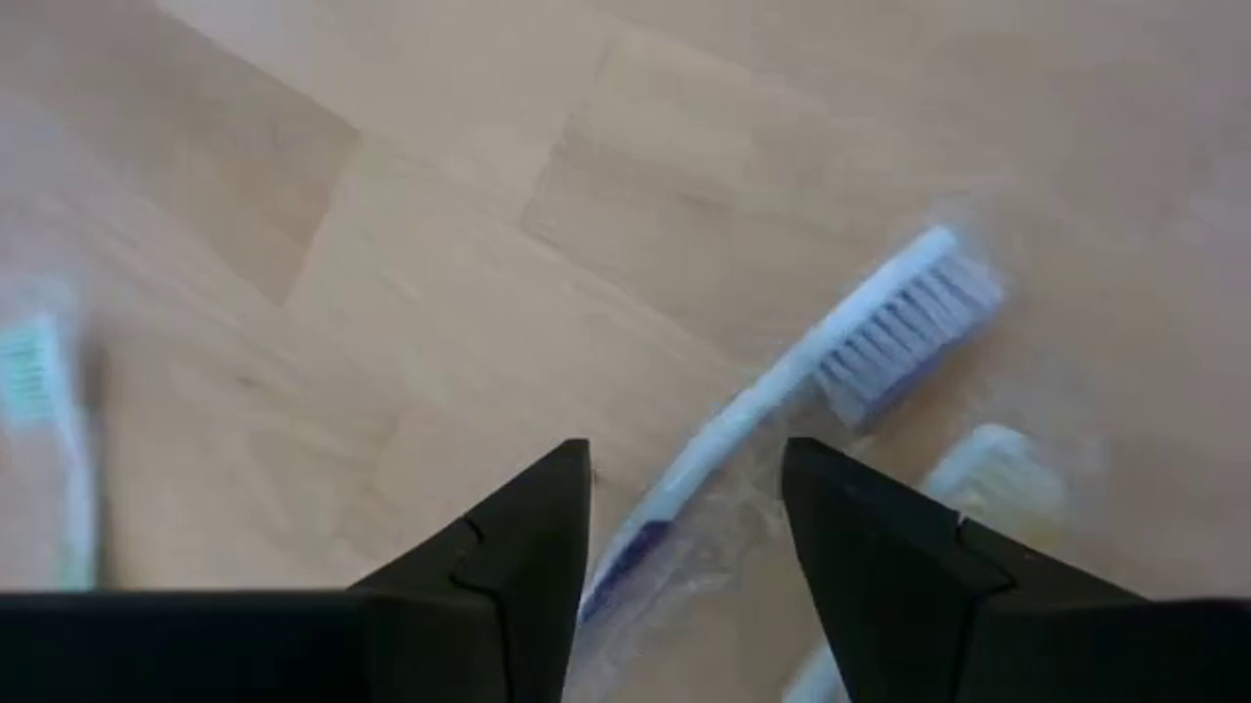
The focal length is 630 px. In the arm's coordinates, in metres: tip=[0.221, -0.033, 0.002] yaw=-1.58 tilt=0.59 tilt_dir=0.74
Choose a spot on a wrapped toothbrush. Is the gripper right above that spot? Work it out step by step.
Wrapped toothbrush: at (782, 399)
Spot straight below the gripper: (703, 458)
Gap right in the picture ≈ 0.015 m
Gap up in the picture ≈ 0.011 m
Picture right, in the arm's axes = (cos(yaw), sin(yaw)) = (cos(-1.58), sin(-1.58)) = (-0.009, -1.000)
Picture up, in the arm's axes = (-sin(yaw), cos(yaw)) = (1.000, -0.009)
Move = gap right × picture right + gap up × picture up = 0.015 × (-0.009, -1.000) + 0.011 × (1.000, -0.009) = (0.011, -0.015) m
New position = tip + move = (0.221, -0.033) + (0.011, -0.015) = (0.232, -0.048) m
Distance to move = √(0.011² + (-0.015)²) = 0.019 m
Lined up (within 0.02 m)? 0.019 < 0.02, so yes
